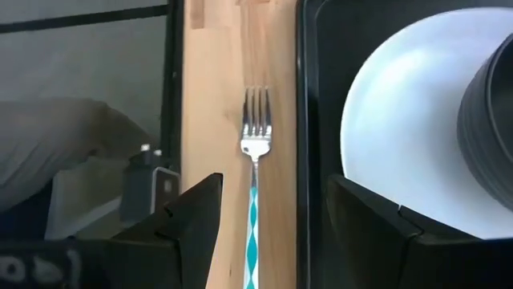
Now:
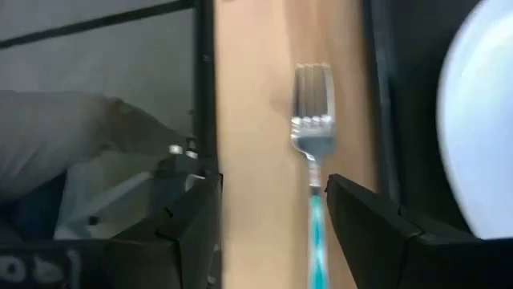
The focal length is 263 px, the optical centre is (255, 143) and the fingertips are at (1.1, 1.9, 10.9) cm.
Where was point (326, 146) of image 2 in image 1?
[265, 149]
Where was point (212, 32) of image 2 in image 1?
[181, 53]
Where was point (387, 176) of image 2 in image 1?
[306, 174]
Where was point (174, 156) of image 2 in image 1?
[143, 153]
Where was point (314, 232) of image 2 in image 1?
[252, 215]
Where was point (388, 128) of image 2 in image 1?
[309, 137]
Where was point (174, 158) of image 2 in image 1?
[143, 154]
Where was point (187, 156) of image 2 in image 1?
[153, 153]
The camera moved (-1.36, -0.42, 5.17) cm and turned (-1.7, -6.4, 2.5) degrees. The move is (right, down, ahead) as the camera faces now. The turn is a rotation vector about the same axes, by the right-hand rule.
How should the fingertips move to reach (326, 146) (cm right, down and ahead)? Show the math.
Same point in image 1: (265, 149)
Lens distortion: small
Without the rotation = (265, 149) rotated by (1.7, 6.4, -2.5) degrees = (295, 140)
Disparity in x = 295 - 326 = -31 px
Pixels from centre = 295 - 255 = 40 px
Depth = (focal length × move right - pixels from centre × move ahead) / disparity = (263 × (-1.36) - 40 × 5.17) / (-31) = (-357.68 - 206.8) / (-31) = -564.48 / (-31) = 18.2 cm
Right of the camera = (x - centre x) × depth / focal length = (326 - 255) × 18.2 / 263 = 4.9 cm
Down from the camera = (y - centre y) × depth / focal length = (146 - 143) × 18.2 / 263 = 0.2 cm
From the fingertips = (right, down, depth) - fingertips = (4.9, 0.2, 18.2) - (1.1, 1.9, 10.9) = (3.8, -1.7, 7.3) cm
Between the fingers? no
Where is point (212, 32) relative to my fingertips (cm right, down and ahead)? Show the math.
Same point in image 1: (181, 53)
Lens distortion: small
Without the rotation = (181, 53) rotated by (1.7, 6.4, -2.5) degrees = (207, 49)
Disparity in y = 49 - 32 = 17 px
Pixels from centre = 49 - 143 = -94 px
Depth = (focal length × move down - pixels from centre × move ahead) / disparity = (263 × (-0.42) - (-94) × 5.17) / 17 = (-110.46 - (-485.98)) / 17 = 375.52 / 17 = 22.1 cm
Right of the camera = (x - centre x) × depth / focal length = (212 - 255) × 22.1 / 263 = -3.6 cm
Down from the camera = (y - centre y) × depth / focal length = (32 - 143) × 22.1 / 263 = -9.3 cm
From the fingertips = (right, down, depth) - fingertips = (-3.6, -9.3, 22.1) - (1.1, 1.9, 10.9) = (-4.7, -11.2, 11.2) cm
Between the fingers? no
